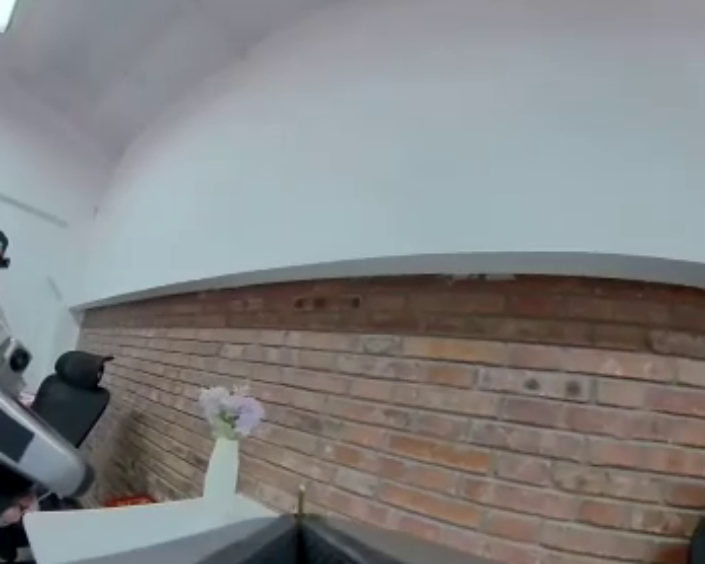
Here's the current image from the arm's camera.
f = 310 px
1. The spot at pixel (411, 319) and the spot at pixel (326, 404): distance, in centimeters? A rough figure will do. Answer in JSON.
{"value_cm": 32}
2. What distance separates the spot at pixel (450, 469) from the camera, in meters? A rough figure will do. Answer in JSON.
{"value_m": 0.58}
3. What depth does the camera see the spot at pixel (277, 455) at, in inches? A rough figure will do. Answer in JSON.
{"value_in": 30}
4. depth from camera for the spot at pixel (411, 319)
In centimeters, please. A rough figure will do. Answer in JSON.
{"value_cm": 78}
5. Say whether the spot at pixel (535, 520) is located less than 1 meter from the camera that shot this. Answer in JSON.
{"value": true}
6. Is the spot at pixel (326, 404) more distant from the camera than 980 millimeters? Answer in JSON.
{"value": false}
